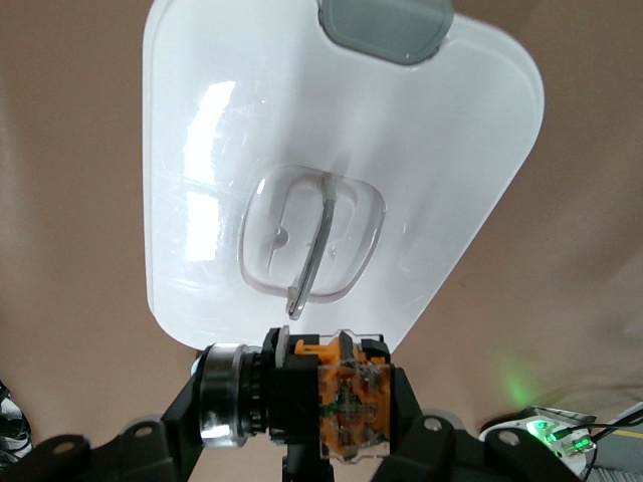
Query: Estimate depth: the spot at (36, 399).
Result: Depth: 768 millimetres.
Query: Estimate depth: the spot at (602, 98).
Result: Depth: 376 millimetres.
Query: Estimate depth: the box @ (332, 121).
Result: Depth: 230 millimetres.
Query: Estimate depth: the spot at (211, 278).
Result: Depth: 318 millimetres.
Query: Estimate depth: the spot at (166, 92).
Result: Depth: 216 millimetres.
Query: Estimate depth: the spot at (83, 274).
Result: Depth: 534 millimetres.
